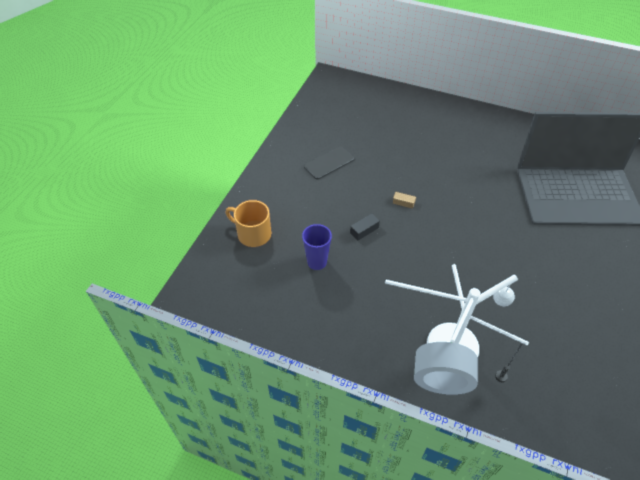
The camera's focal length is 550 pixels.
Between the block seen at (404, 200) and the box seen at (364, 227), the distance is 0.15 m.
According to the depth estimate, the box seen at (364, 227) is 1.41 m from the camera.
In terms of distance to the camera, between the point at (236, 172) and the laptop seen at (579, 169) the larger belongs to the point at (236, 172).
